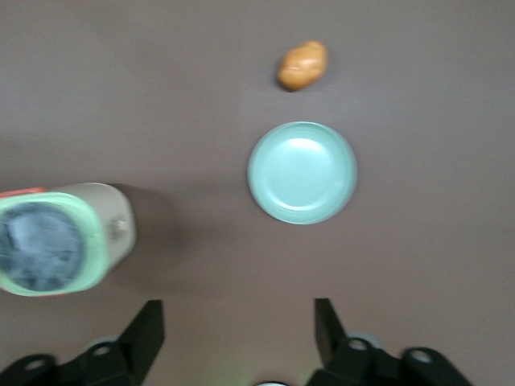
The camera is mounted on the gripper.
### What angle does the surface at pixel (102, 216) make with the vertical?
5 deg

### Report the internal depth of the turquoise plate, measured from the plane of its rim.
1.5 cm

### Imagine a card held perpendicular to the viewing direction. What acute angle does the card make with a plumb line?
80 deg

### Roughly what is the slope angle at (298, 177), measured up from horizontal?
1 deg

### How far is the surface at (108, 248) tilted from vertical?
3 deg

